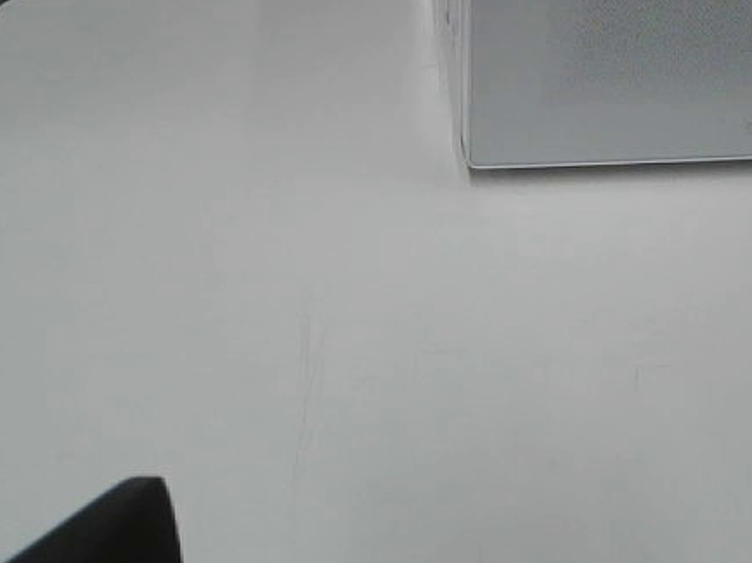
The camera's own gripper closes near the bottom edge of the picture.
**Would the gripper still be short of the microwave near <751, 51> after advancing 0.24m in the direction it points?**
Yes.

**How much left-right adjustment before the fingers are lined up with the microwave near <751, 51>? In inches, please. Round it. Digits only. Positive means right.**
+6

